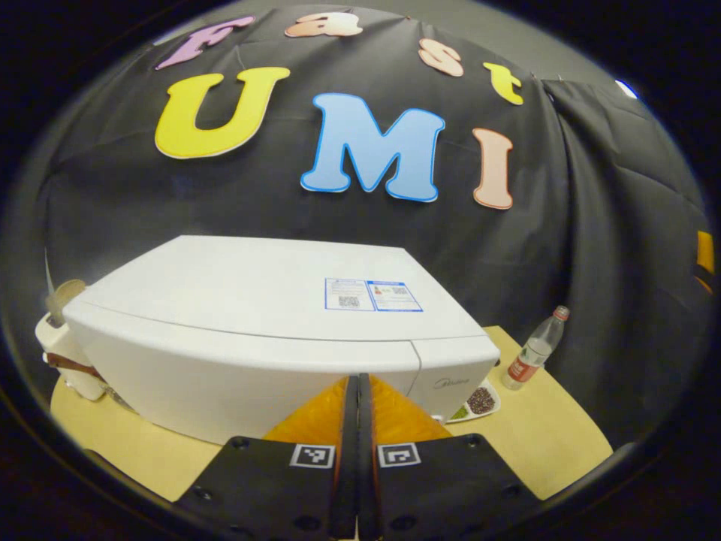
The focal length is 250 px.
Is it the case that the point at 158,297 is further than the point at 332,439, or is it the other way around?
the point at 158,297

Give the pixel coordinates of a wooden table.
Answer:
(544, 443)

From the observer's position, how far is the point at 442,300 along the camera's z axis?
24.5 cm

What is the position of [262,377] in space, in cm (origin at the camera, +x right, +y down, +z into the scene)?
(-6.6, 8.1, 13.7)

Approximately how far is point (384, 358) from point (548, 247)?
2.990ft

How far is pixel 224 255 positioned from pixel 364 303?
0.703 ft

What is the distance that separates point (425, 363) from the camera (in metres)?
0.152

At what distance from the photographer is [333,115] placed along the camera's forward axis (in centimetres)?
47.5

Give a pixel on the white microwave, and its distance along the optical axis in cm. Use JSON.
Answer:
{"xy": [251, 293], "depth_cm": 20.9}

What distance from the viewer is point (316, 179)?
530mm

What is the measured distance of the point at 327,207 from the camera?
559mm

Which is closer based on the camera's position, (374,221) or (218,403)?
(218,403)

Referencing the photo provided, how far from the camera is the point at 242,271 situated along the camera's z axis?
25.1 cm

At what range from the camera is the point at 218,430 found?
0.545 ft

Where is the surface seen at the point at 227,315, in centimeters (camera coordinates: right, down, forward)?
(-10.6, 4.1, 16.8)

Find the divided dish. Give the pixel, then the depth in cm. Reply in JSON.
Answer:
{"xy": [477, 402], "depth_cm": 38.0}

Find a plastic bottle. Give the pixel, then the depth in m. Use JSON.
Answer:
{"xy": [535, 349], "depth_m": 0.364}

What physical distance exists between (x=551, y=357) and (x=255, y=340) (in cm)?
99.4

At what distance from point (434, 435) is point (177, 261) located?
0.340m

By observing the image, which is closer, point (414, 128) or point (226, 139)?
point (226, 139)

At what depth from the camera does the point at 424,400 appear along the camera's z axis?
0.569ft
